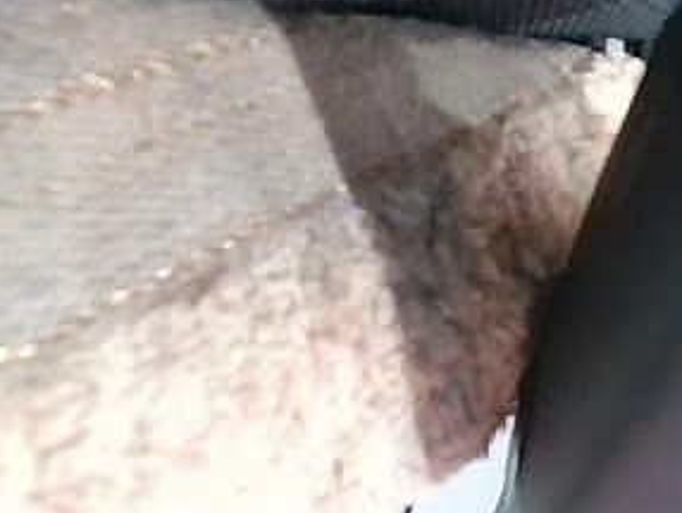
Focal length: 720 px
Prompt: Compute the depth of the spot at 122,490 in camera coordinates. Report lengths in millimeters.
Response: 87 mm

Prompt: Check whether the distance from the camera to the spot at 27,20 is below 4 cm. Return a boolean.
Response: false

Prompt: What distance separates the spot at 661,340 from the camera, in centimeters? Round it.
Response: 7 cm

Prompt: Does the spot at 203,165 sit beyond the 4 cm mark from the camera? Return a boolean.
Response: true

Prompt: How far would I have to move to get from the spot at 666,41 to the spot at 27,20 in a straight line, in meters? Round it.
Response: 0.07 m

